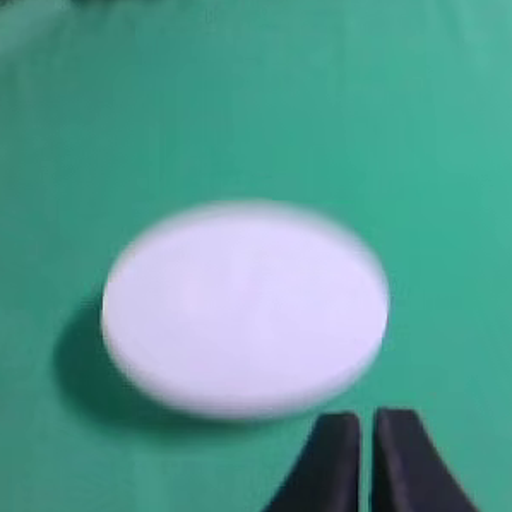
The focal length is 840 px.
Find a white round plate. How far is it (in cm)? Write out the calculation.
Pixel: (245, 309)
Opposite edges: (103, 310), (387, 310)
Apparent span = 387 - 103 = 284 px
Real span ≈ 11.7 cm
Depth = focal length * real span / apparent span = 840 * 11.7 / 284 = 34.6 cm
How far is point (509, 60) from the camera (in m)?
0.54
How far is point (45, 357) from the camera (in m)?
0.34
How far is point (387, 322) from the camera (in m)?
0.35
